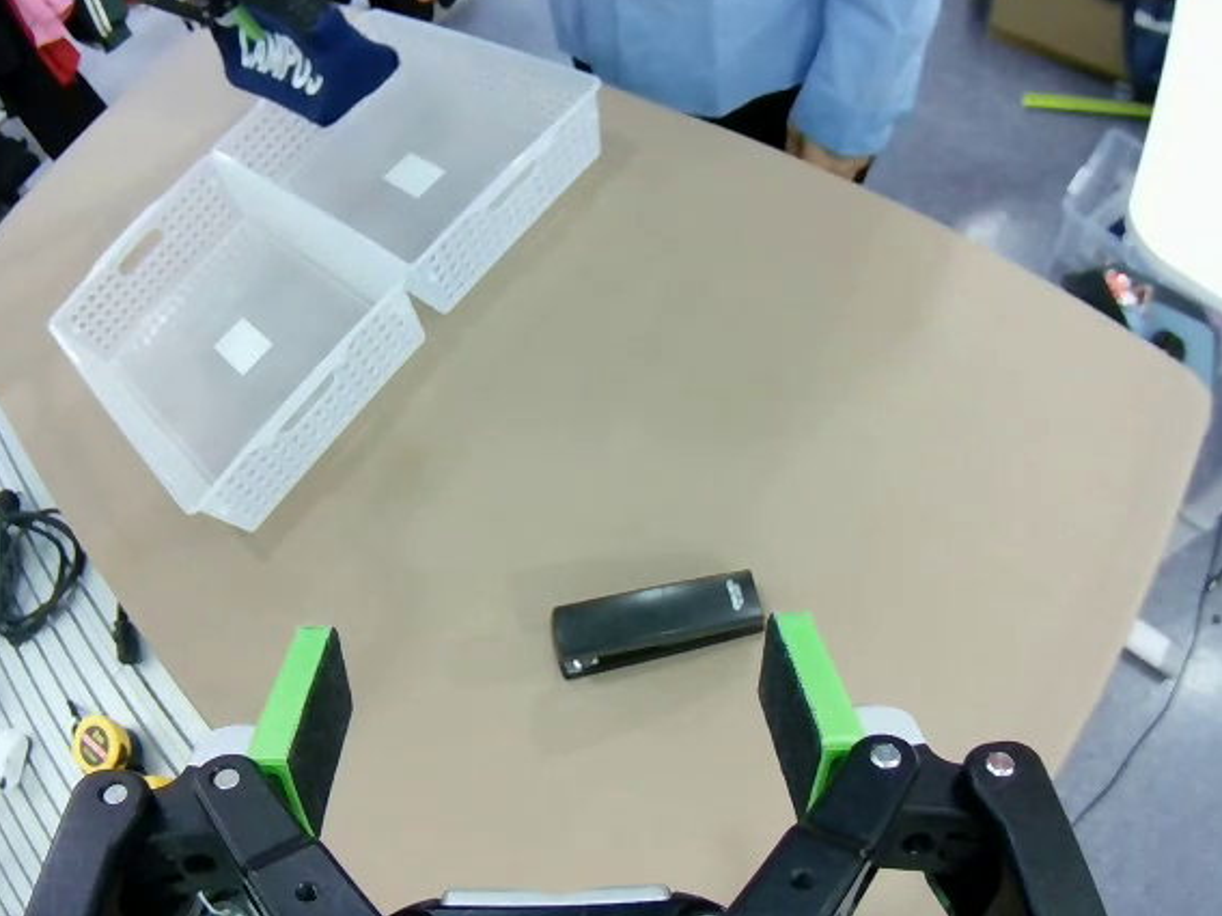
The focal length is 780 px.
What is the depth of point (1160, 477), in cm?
39.5
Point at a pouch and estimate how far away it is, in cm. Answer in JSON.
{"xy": [307, 61], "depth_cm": 46.8}
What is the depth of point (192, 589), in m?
0.525
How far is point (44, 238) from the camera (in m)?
0.786
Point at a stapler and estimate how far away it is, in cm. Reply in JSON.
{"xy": [660, 623], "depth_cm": 40.2}
